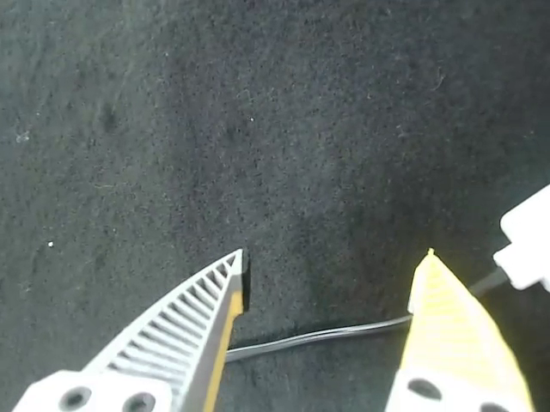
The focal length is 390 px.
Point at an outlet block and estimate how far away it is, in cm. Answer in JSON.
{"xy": [528, 236], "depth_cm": 11.5}
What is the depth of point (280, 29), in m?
0.152
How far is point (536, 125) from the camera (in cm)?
12.6
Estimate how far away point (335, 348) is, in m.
0.142
